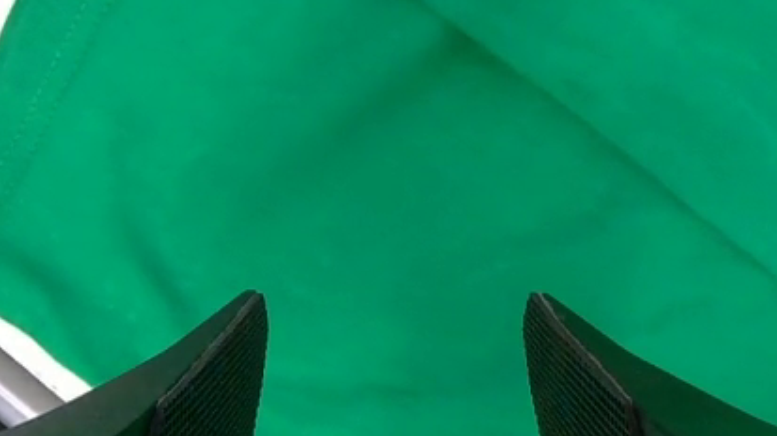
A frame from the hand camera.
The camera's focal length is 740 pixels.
How far in the gripper's pointing direction does the green cloth near [399, 55] lie beyond the fingertips, in centimetres? No need to be exact.
9
